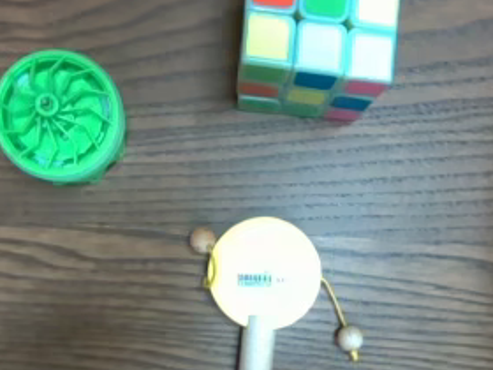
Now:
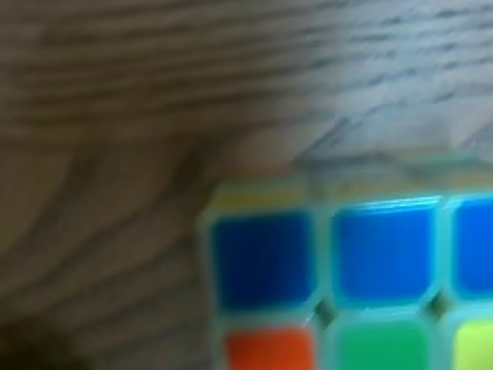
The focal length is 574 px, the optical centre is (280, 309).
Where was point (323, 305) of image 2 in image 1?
out of view
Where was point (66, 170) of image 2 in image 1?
out of view
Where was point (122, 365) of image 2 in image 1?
[158, 89]
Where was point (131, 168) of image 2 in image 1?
out of view
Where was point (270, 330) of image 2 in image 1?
out of view
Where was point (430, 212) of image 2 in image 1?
out of view
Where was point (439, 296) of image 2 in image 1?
out of view
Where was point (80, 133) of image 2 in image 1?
out of view
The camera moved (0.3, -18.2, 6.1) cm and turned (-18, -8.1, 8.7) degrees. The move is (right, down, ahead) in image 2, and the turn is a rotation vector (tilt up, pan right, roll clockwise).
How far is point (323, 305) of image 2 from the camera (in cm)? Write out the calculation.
Same point in image 1: out of view, so can't triangulate
Depth by eye: about 9.2 cm
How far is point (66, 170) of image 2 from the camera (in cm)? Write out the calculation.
Same point in image 1: out of view, so can't triangulate
Depth by eye: about 14.0 cm
